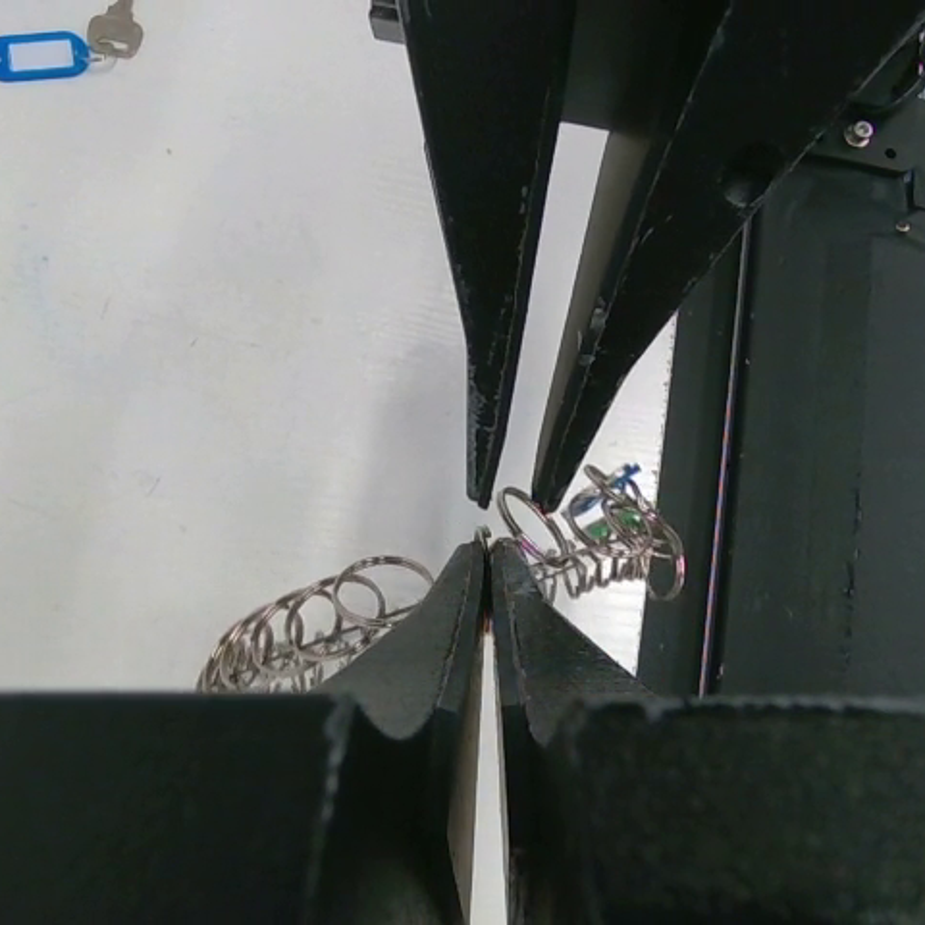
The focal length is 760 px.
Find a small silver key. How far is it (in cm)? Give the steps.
Position in the image: (116, 37)
Edge pixels: (87, 29), (141, 29)
Size in the image = 141 − 87 = 54 px
True size ≈ 2.5 cm
Depth = focal length × true size / size in the image = 760 × 2.5 / 54 = 35.2 cm
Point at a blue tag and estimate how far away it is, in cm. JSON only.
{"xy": [39, 56], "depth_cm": 36.1}
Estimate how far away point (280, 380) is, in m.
0.346
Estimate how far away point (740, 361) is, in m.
0.379
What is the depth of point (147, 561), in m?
0.324
